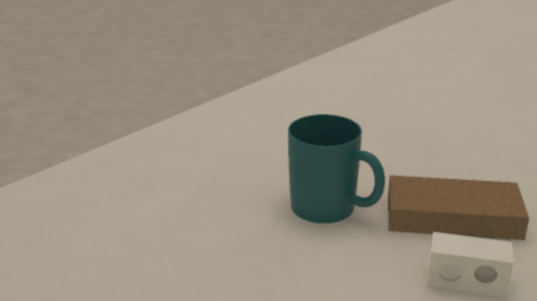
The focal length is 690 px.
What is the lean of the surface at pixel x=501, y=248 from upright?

90 degrees

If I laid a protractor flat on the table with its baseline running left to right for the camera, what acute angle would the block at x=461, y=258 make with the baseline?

14 degrees

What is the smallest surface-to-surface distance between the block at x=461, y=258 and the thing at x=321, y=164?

0.070 metres

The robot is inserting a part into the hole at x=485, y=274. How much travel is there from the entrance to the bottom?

0.009 metres

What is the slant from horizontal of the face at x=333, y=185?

88 degrees

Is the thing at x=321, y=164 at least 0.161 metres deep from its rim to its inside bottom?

nope

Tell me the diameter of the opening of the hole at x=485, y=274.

0.018 metres

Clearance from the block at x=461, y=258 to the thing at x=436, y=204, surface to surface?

0.050 metres

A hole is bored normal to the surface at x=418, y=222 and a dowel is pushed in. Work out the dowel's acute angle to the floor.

0 degrees

